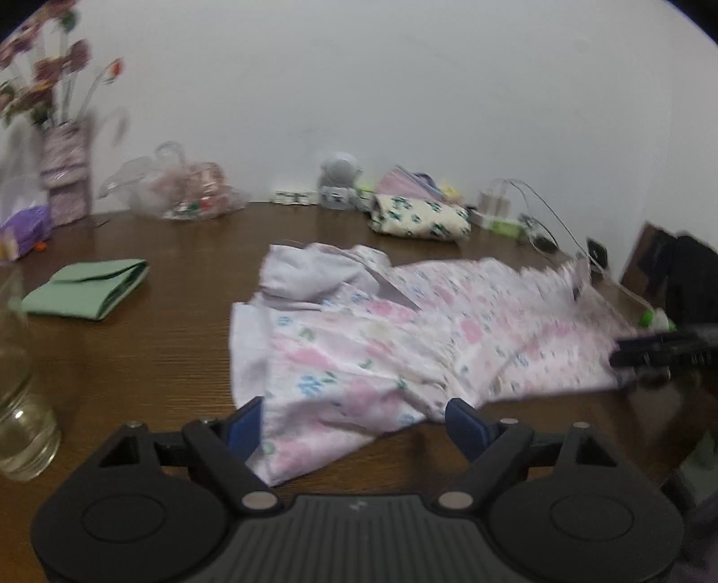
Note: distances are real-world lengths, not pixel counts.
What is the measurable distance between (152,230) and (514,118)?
0.928 metres

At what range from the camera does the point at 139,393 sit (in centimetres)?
18.7

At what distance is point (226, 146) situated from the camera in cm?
64.1

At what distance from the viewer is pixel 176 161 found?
0.477m

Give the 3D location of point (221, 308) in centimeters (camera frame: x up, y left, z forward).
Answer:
(1.3, 13.1, 29.4)

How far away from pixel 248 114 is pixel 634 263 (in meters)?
1.214

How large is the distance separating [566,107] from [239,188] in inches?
38.79

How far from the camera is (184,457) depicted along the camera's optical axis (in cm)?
8.5

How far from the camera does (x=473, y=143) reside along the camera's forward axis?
75.2cm

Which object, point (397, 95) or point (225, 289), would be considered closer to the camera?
point (225, 289)

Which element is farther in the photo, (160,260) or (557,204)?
(557,204)

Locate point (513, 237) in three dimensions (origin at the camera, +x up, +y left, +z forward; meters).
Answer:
(0.209, -0.378, 0.740)

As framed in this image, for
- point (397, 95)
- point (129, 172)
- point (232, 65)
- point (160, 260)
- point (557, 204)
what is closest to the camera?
point (160, 260)

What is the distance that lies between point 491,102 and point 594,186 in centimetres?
52.2

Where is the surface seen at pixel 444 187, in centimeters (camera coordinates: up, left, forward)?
(35.4, -22.2, 80.3)

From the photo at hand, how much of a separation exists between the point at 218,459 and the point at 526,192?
3.385 ft

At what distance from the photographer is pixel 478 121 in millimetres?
719

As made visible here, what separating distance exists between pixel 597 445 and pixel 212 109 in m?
0.832

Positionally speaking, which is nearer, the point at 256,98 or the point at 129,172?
the point at 129,172

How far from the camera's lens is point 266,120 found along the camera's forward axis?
2.072 feet

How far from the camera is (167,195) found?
0.514 meters

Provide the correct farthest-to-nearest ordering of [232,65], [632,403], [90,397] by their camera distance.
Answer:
[232,65] > [632,403] > [90,397]

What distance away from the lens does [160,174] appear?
0.488 metres
